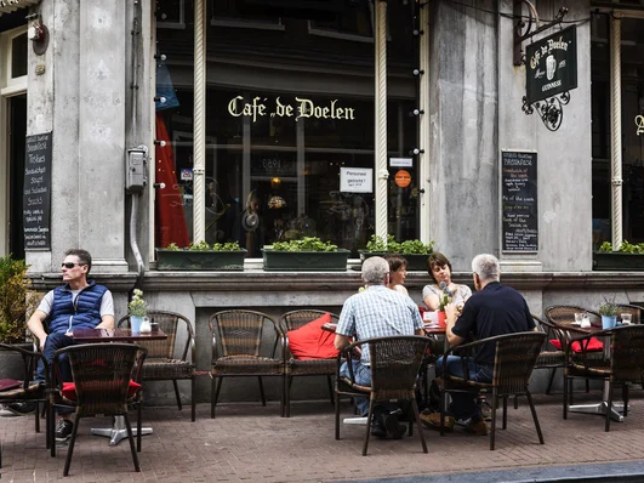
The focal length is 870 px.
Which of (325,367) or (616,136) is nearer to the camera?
(325,367)

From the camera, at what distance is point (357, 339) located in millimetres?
7355

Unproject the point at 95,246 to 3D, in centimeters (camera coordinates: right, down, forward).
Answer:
(-225, 5, 864)

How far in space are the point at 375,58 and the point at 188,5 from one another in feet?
7.29

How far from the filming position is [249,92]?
31.8 ft

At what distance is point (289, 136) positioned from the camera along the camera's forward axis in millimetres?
9852

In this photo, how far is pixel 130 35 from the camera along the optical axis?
8900mm

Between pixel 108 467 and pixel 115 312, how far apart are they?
2431 millimetres

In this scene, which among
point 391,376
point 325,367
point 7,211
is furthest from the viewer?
point 7,211

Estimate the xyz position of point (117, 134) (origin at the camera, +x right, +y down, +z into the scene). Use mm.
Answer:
(-2050, -1074, 8728)

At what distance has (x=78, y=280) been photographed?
7748 mm

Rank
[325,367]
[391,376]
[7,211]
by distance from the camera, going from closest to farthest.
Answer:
[391,376], [325,367], [7,211]

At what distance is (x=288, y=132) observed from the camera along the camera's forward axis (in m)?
9.84

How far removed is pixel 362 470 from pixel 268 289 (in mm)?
3139

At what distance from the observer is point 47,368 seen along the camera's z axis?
6.74 metres

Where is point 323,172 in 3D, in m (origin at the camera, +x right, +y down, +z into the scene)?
(0.01, -0.78, 9.96)

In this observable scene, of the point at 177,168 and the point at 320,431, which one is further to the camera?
the point at 177,168

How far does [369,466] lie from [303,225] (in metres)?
3.87

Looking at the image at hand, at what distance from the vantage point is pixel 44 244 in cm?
881

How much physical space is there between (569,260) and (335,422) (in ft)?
12.6

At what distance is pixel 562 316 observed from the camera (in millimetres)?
9982

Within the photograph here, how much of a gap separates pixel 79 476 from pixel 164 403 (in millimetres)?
2656
